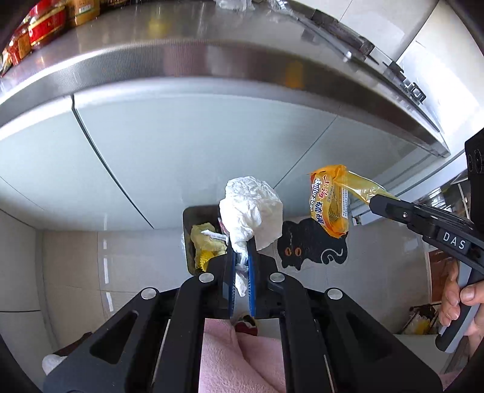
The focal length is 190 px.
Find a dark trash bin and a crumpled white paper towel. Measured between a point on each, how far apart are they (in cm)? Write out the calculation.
Dark trash bin: pixel (189, 241), depth: about 49.7 cm
Crumpled white paper towel: pixel (250, 211), depth: about 12.8 cm
Gap in the image plane: about 19.5 cm
Depth gap = 49.7 - 12.8 = 36.9 cm
Total distance = sqrt(gap in the image plane^2 + depth gap^2) = sqrt(19.5^2 + 36.9^2) = 41.7 cm
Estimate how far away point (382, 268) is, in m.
1.029
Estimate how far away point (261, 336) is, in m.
0.693
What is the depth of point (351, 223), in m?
1.090
